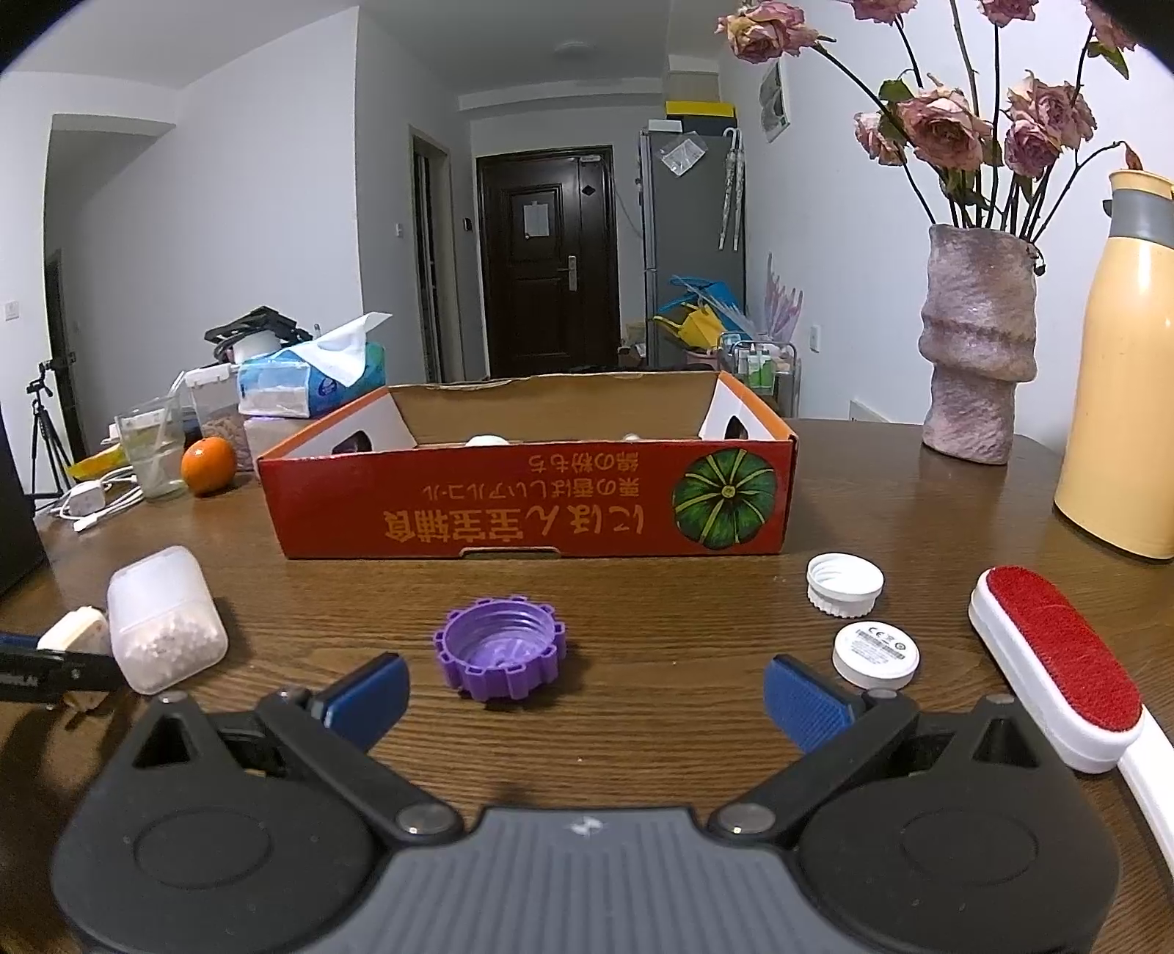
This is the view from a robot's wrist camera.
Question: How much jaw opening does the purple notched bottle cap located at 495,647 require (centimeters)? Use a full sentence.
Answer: The breadth of the purple notched bottle cap located at 495,647 is about 5.2cm.

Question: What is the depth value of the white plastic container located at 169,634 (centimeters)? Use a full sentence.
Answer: The distance between the lens and the white plastic container located at 169,634 is 19.5cm.

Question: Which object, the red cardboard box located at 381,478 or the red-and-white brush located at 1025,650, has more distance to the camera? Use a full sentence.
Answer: Of the pair the red cardboard box located at 381,478 and the red-and-white brush located at 1025,650, the one farther out is the red cardboard box.

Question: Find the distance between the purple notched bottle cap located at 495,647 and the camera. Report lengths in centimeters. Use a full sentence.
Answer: The depth at the purple notched bottle cap located at 495,647 is 23.0cm.

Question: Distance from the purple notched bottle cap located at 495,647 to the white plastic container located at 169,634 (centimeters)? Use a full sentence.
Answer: Taking depth into account, the white plastic container located at 169,634 and the purple notched bottle cap located at 495,647 are 15.9cm apart.

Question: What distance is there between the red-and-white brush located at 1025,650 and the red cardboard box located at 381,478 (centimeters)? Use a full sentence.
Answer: The distance of the red-and-white brush located at 1025,650 from the red cardboard box located at 381,478 is about 34.1cm.

